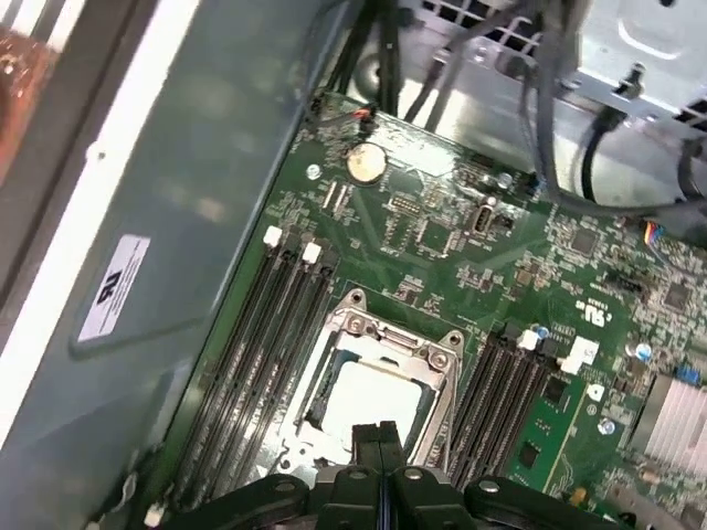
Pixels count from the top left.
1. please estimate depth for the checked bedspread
I don't see the checked bedspread anywhere in the frame.
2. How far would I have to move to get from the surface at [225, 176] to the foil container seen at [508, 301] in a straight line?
This photo doesn't show any foil container.
3. Not the pixel distance, the real one: how far is the surface at [41, 70] from the surface at [310, 288]?
about 8in
4. So how far away from us is the surface at [493, 73] in this picture?
about 10in
5. Estimate the distance between the camera and the green circuit board seen at [443, 239].
about 9in
6. Can the camera see the small flat square cpu right now?
yep
7. 5.9in: is the thin silver windowed cpu cover farther than that from the camera?
yep
